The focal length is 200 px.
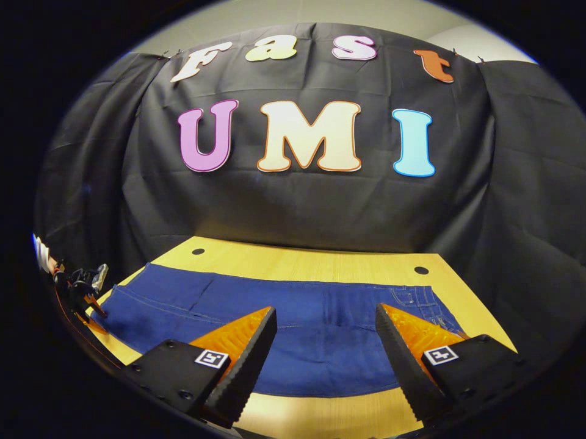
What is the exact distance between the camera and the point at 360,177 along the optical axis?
654mm

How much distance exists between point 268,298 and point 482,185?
1.049 meters

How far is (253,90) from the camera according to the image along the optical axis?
0.599 meters

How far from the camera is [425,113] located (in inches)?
21.29

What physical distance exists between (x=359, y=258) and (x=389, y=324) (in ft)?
2.093

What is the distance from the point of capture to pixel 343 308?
0.425 m

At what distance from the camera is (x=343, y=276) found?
0.587 meters

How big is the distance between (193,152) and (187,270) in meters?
0.520

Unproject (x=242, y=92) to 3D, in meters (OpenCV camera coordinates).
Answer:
(-0.232, -0.571, 0.603)

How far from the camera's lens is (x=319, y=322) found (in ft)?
1.257

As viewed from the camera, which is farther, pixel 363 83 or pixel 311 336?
pixel 363 83

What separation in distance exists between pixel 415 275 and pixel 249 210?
678 mm

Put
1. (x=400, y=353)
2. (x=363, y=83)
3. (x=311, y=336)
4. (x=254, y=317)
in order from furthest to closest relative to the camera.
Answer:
1. (x=363, y=83)
2. (x=311, y=336)
3. (x=254, y=317)
4. (x=400, y=353)

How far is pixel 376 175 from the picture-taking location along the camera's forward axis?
644mm

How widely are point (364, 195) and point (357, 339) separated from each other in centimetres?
54.4

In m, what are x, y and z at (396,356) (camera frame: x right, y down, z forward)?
(0.053, 0.087, 0.071)

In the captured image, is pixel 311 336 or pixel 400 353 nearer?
pixel 400 353

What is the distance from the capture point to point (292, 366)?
0.260 meters

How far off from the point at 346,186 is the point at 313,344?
57.3 cm

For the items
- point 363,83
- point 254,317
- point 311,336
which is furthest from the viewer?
point 363,83

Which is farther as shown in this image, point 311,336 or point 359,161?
point 359,161

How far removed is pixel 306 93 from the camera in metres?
0.590

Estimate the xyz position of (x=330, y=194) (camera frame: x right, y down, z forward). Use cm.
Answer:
(13.4, -10.2, 69.1)
